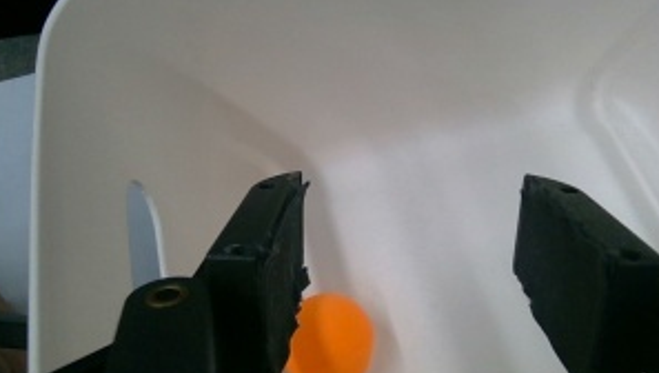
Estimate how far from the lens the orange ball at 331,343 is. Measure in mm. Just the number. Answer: 212
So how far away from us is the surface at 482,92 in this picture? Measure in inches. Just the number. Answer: 9.7
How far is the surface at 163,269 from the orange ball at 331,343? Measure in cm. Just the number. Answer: 8.6
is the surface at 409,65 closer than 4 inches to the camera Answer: No.
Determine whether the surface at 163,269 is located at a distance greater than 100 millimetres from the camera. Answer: Yes.
